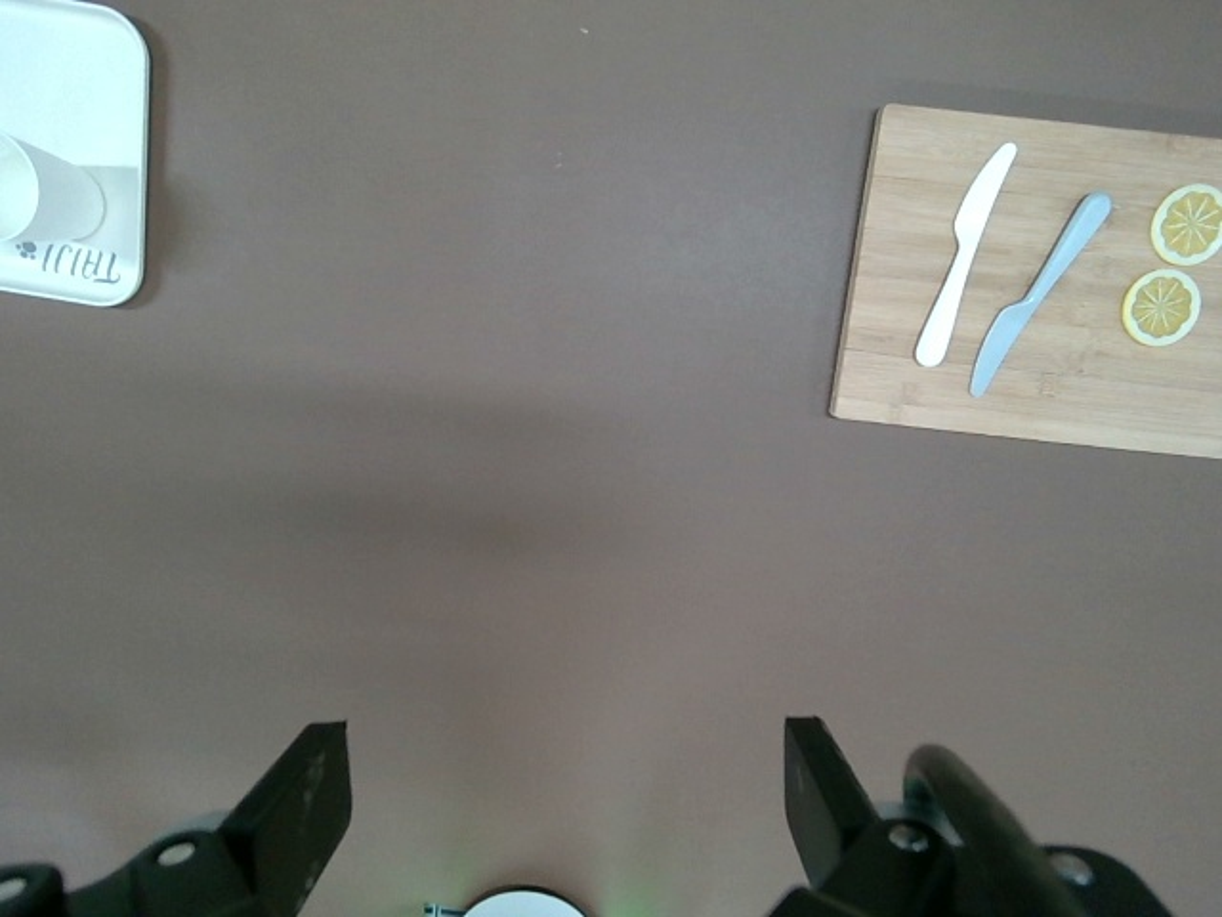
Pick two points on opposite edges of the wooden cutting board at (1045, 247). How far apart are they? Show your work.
Physical span ~ 24.1 cm
Edge pixels: (1025, 438), (1059, 123)
Span in the image = sqrt((1059 - 1025)**2 + (438 - 123)**2) = 317 px
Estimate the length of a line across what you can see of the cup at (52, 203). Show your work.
Physical span ~ 6.0 cm
Edge pixels: (52, 155), (52, 239)
Span in the image = 239 - 155 = 84 px
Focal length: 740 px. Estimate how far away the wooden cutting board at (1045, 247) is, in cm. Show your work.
Depth = focal length * physical span / span in the image = 740 * 24.1 / 317 = 56.3 cm
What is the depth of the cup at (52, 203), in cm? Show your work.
Depth = focal length * physical span / span in the image = 740 * 6.0 / 84 = 52.9 cm
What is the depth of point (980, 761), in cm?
66.7
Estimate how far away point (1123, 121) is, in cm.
56.1
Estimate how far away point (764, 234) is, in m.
0.58
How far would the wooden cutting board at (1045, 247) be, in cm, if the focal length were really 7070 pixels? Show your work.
Depth = focal length * physical span / span in the image = 7070 * 24.1 / 317 = 537.5 cm
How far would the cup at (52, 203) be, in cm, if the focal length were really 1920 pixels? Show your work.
Depth = focal length * physical span / span in the image = 1920 * 6.0 / 84 = 137.1 cm
